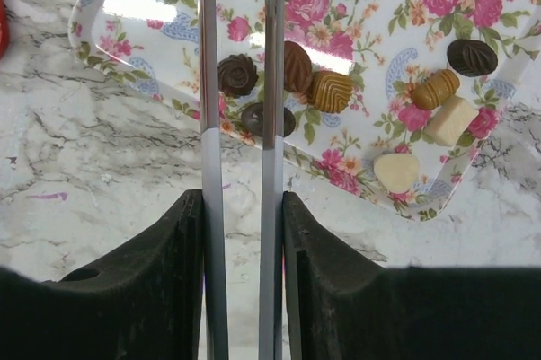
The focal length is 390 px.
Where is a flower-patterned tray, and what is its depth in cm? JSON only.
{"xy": [376, 16], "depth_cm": 27.2}
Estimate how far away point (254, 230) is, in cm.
30.0
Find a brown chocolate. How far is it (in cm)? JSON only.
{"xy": [434, 91], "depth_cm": 27.7}
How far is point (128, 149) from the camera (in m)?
0.271
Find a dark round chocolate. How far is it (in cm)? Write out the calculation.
Location: (471, 57)
Endpoints: (472, 39), (472, 76)
Apparent size = 76 - 39 = 37 px
Real size ≈ 2.6 cm
Distance from the camera = focal length · real size / apparent size = 390 · 2.6 / 37 = 27.4 cm
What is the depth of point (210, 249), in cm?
12.1
